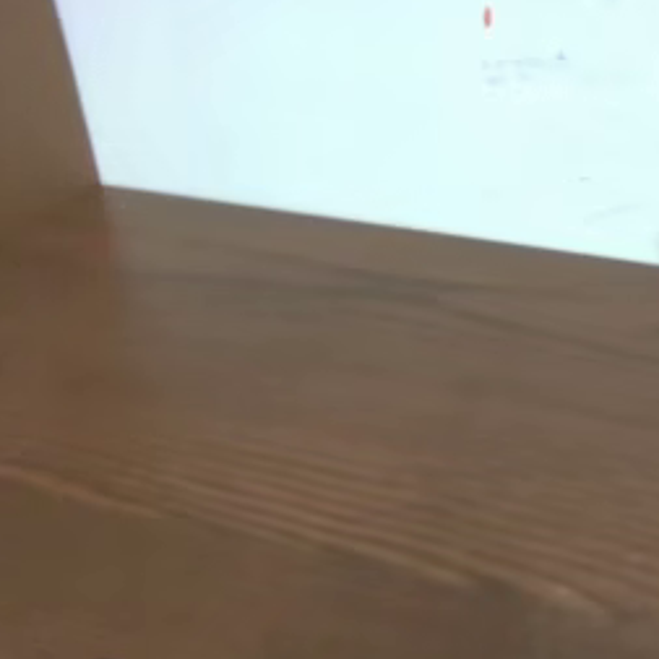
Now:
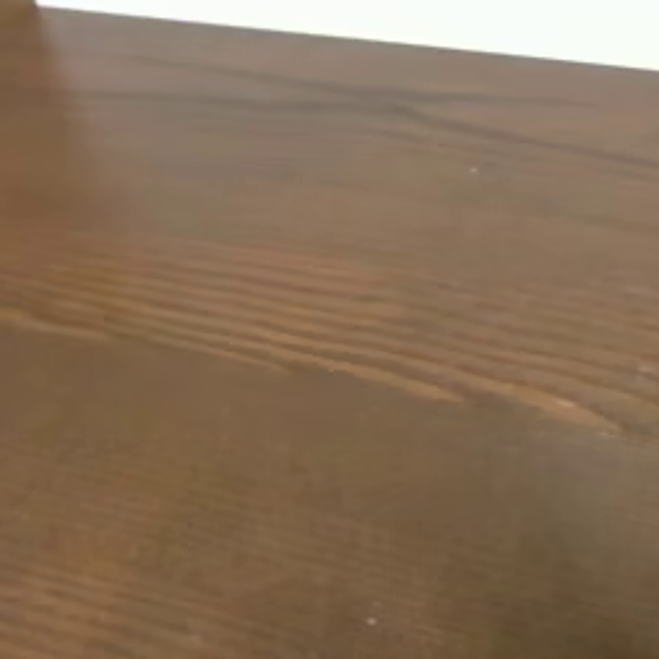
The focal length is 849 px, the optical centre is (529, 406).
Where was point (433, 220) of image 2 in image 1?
[451, 408]
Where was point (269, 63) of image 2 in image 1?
[306, 248]
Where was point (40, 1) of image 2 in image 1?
[104, 179]
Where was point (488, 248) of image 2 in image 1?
[498, 437]
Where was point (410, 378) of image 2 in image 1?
[429, 563]
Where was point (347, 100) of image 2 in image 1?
[375, 287]
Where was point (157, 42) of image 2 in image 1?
[206, 224]
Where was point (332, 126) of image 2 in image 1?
[361, 312]
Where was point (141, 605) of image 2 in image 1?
out of view
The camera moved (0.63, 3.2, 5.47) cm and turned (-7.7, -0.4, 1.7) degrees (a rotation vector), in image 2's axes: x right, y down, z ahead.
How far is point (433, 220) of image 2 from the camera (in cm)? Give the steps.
Match in image 1: (451, 408)
Lens distortion: small
Without the rotation = (451, 408) rotated by (7.7, 0.4, -1.7) degrees = (455, 296)
Shift in y = 296 − 220 = 76 px
Pixels from centre = 296 − 406 = -110 px
Depth = (focal length × move down − pixels from centre × move ahead) / shift = (849 × 3.2 − (-110) × 5.47) / 76 = (2716.8 − (-601.7)) / 76 = 3318.5 / 76 = 43.7 cm
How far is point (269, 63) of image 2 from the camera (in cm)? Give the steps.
Match in image 1: (306, 248)
Lens distortion: small
Without the rotation = (306, 248) rotated by (7.7, 0.4, -1.7) degrees = (298, 134)
Shift in y = 134 − 63 = 71 px
Pixels from centre = 134 − 406 = -272 px
Depth = (focal length × move down − pixels from centre × move ahead) / shift = (849 × 3.2 − (-272) × 5.47) / 71 = (2716.8 − (-1487.84)) / 71 = 4204.64 / 71 = 59.2 cm
